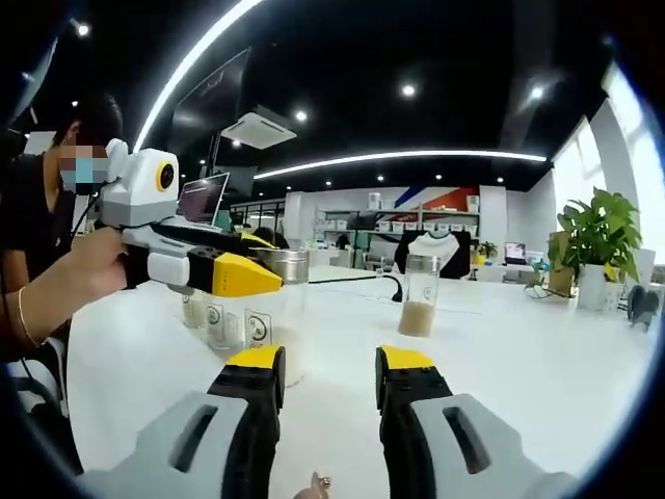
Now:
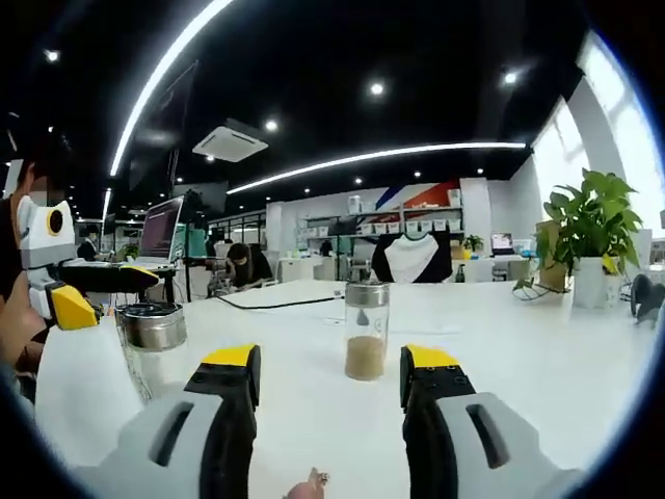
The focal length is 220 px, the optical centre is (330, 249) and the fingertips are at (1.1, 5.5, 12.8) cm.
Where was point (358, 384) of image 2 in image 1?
[410, 340]
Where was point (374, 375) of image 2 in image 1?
[424, 333]
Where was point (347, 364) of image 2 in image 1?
[401, 323]
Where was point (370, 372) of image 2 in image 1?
[421, 330]
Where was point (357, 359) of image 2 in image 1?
[412, 316]
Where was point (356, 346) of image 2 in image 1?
[410, 307]
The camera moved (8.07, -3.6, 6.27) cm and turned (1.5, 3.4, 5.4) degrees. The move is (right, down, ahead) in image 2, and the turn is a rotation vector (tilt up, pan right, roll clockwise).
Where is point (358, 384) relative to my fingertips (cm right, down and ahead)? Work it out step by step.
Match in image 1: (410, 340)
Lens distortion: too large to triangulate
Depth by eye ≈ 23.0 cm
Right of the camera ≈ 3.4 cm
Down from the camera ≈ 16.4 cm
Offset = (right, down, depth) − fingertips = (3.4, 16.4, 23.0) − (1.1, 5.5, 12.8) = (2.3, 10.9, 10.2) cm
Would the fingertips close on that exact spot? no
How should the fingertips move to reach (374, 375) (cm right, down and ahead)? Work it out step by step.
Match in image 1: (424, 333)
Lens distortion: too large to triangulate
Depth by eye ≈ 23.8 cm
Right of the camera ≈ 5.5 cm
Down from the camera ≈ 15.8 cm
Offset = (right, down, depth) − fingertips = (5.5, 15.8, 23.8) − (1.1, 5.5, 12.8) = (4.4, 10.3, 11.0) cm
Would the fingertips close on that exact spot? no
